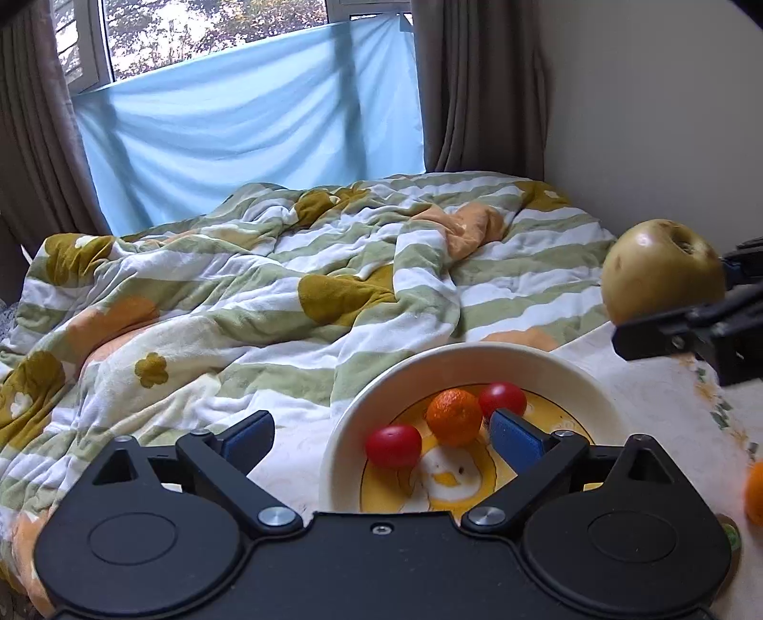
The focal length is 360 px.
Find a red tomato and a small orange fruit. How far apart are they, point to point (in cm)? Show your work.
Red tomato: pixel (393, 446), depth ≈ 20.3 cm
Small orange fruit: pixel (454, 414), depth ≈ 20.7 cm
Gap in the image plane ≈ 4.1 cm
Depth gap = 20.7 - 20.3 = 0.4 cm
Total distance = √(gap in the image plane² + depth gap²) = √(4.1² + 0.4²) = 4.1 cm
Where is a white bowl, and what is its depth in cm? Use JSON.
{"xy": [427, 373], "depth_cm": 24.3}
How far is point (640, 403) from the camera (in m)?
0.226
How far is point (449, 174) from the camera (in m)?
1.056
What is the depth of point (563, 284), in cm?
61.1
